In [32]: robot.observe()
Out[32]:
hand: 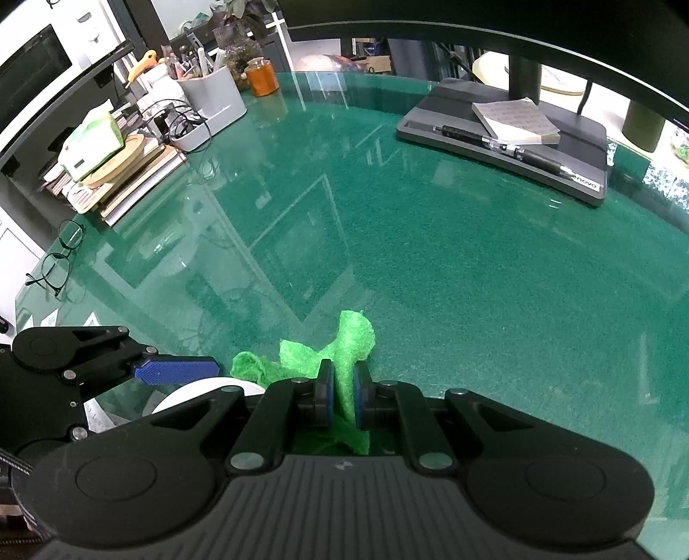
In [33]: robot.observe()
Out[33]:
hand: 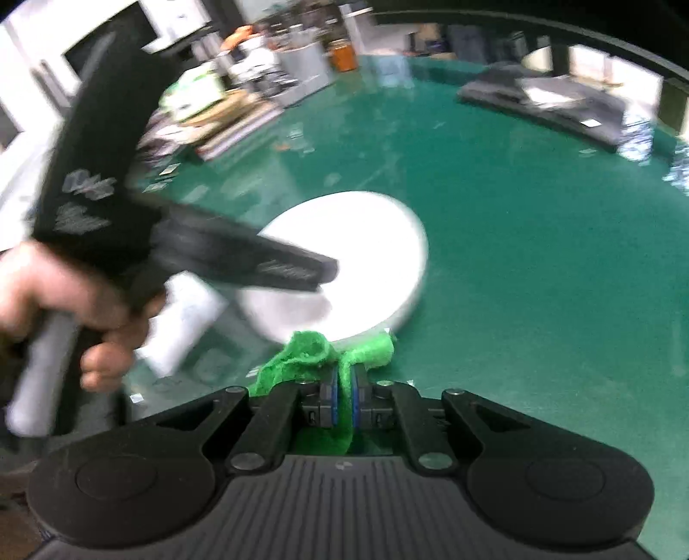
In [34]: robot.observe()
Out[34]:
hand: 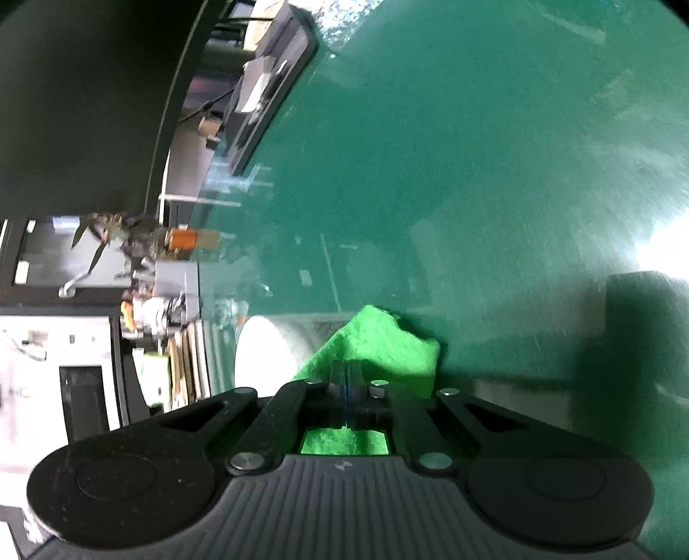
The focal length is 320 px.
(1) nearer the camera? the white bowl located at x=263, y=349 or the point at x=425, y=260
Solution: Measured from the camera, the closer of the white bowl located at x=263, y=349 and the point at x=425, y=260 is the point at x=425, y=260.
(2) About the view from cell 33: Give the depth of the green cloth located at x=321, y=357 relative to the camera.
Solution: The camera sees the green cloth located at x=321, y=357 at a depth of 0.128 m.
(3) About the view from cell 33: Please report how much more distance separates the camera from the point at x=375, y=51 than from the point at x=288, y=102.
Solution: The depth of the point at x=375, y=51 minus the depth of the point at x=288, y=102 comes out to 0.877 m.
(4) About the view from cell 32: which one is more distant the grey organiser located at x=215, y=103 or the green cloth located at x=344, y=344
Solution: As for the grey organiser located at x=215, y=103 and the green cloth located at x=344, y=344, the farther away is the grey organiser.
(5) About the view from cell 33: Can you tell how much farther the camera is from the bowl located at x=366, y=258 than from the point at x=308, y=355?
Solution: The distance from the camera to the bowl located at x=366, y=258 exceeds that to the point at x=308, y=355 by 0.072 m.
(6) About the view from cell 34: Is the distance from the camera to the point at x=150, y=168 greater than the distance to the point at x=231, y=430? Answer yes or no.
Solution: yes
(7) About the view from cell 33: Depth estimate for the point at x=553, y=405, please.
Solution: Along the camera's viewing axis, the point at x=553, y=405 is 0.147 m out.
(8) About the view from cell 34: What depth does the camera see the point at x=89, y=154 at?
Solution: Along the camera's viewing axis, the point at x=89, y=154 is 0.298 m out.
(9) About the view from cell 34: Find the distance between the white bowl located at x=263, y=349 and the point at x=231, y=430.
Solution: From the white bowl located at x=263, y=349 to the point at x=231, y=430 it is 0.123 m.
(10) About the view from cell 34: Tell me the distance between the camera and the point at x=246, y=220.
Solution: The z-distance from the camera to the point at x=246, y=220 is 0.372 m.
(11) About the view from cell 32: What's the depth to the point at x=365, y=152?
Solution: The depth of the point at x=365, y=152 is 0.302 m.
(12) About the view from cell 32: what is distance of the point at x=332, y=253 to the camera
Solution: From where the picture was taken, the point at x=332, y=253 is about 0.240 m away.
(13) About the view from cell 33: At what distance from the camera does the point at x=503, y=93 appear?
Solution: The camera's distance to the point at x=503, y=93 comes out to 0.306 m.
